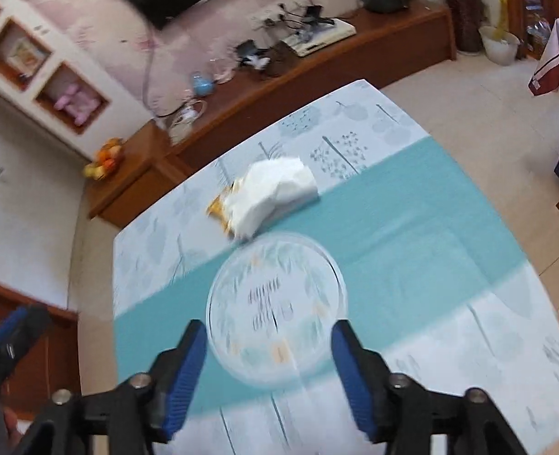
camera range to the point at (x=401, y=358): 10.1 inches
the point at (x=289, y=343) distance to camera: 12.6 inches
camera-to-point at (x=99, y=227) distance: 81.9 inches
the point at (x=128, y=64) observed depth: 45.9 inches
